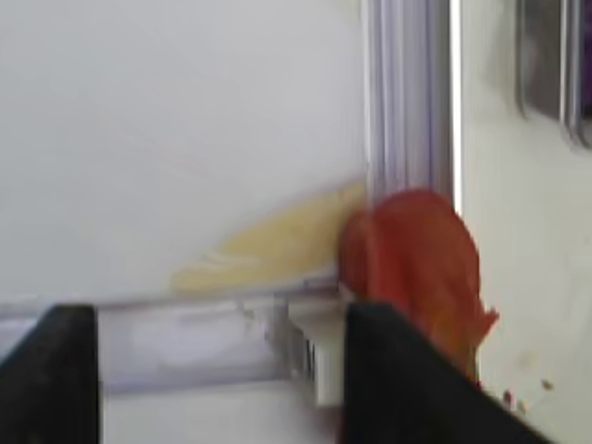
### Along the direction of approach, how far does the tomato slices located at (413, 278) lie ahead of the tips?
Roughly 5.9 inches.

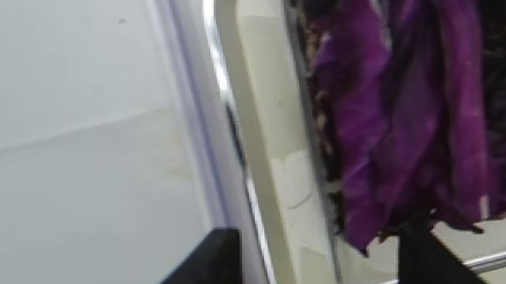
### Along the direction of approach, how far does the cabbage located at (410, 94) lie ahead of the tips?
Roughly 4.2 inches.

